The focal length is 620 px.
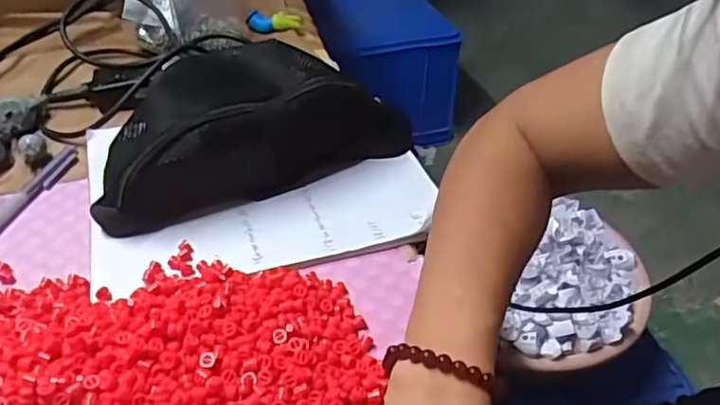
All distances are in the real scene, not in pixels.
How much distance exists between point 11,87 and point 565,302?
2.429ft

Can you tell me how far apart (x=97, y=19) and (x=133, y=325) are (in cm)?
62.3

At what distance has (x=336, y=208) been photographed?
0.543 m

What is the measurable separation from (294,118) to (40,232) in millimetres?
241

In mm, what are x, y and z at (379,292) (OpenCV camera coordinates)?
(15, 70, 484)

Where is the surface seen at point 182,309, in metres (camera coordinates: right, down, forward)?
(-0.119, 0.072, 0.415)

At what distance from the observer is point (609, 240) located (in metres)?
0.922

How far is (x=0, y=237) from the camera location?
1.732 ft

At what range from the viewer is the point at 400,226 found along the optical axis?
52.9 centimetres

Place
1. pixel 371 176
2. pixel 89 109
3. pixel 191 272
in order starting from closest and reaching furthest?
1. pixel 191 272
2. pixel 371 176
3. pixel 89 109

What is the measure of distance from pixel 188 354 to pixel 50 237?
0.719 feet

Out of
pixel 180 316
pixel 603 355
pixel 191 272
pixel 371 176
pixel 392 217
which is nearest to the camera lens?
pixel 180 316

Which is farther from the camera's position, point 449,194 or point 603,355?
point 603,355

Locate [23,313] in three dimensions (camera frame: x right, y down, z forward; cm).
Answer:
(-24.2, 8.0, 44.5)

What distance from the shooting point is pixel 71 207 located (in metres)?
0.570

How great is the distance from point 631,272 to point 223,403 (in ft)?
2.354

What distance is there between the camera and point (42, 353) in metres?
0.390

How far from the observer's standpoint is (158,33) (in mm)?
790

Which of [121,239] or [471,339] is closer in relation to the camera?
[471,339]

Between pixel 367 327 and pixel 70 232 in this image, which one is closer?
pixel 367 327

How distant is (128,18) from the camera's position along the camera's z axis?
2.657 ft

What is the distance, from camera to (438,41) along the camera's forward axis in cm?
201.1

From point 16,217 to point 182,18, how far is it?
361 millimetres
